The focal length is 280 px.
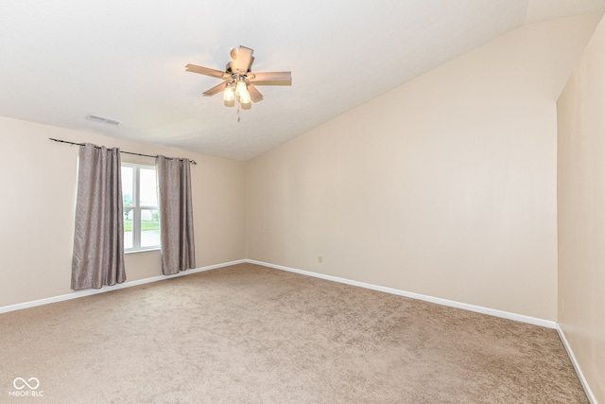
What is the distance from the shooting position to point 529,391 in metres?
1.93

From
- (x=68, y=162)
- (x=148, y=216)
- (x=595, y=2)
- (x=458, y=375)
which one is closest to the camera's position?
(x=458, y=375)

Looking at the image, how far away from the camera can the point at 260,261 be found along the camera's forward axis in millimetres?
5953

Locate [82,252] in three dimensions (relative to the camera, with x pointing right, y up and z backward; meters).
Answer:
(-2.98, -0.68, -3.74)

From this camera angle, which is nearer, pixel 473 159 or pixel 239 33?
pixel 239 33

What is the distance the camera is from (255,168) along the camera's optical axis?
605 centimetres

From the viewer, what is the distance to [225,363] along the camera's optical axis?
2.23m

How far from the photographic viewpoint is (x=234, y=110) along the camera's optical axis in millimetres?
3914

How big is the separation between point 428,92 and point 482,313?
2932mm

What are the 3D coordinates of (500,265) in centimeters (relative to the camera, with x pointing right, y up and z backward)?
(234, -75, -326)

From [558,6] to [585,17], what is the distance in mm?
406

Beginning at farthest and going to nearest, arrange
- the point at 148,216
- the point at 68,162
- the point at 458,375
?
the point at 148,216
the point at 68,162
the point at 458,375

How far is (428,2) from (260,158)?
4.08m

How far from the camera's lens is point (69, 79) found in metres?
2.73

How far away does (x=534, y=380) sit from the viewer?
6.72 ft

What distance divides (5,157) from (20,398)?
2.87m

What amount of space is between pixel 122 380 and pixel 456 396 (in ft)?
7.67

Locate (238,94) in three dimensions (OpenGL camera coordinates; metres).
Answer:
(-0.58, 0.98, -2.53)

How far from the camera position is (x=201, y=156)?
5.43 meters

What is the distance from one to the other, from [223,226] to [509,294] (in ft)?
16.0

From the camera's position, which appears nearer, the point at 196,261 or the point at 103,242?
the point at 103,242

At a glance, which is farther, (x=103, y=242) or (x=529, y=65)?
(x=103, y=242)

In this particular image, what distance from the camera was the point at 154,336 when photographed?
8.83 ft
